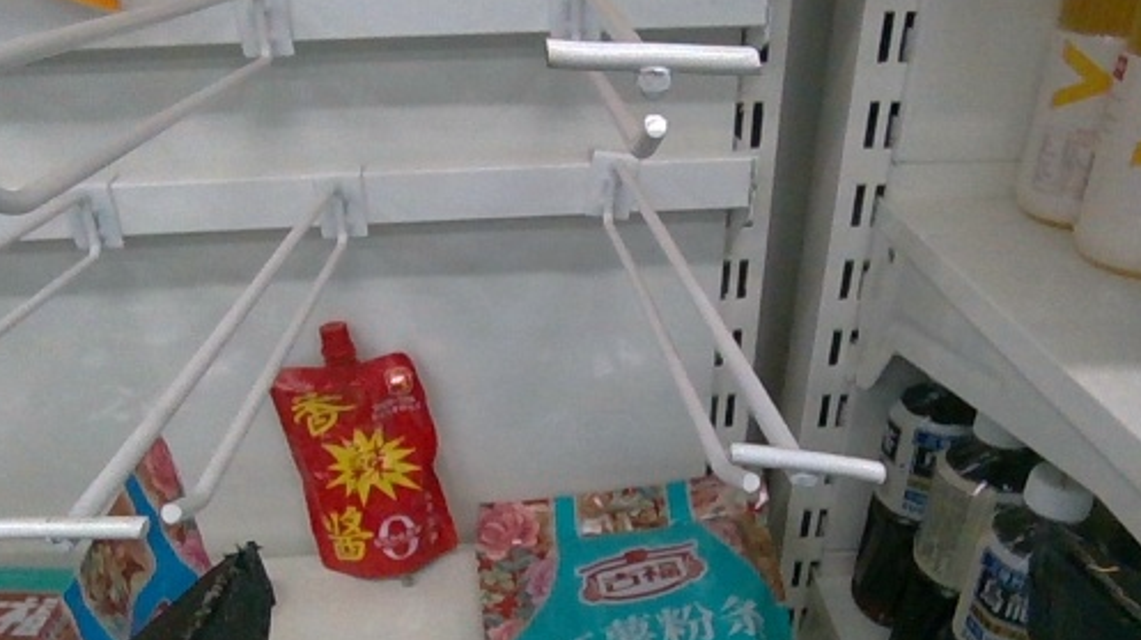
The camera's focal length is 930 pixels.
**Question:** distance from camera to the red pouch seen at (352, 416)?
**Answer:** Around 22.7 inches.

**Question:** the red pouch seen at (352, 416) how wide
**Answer:** Around 3.6 inches.

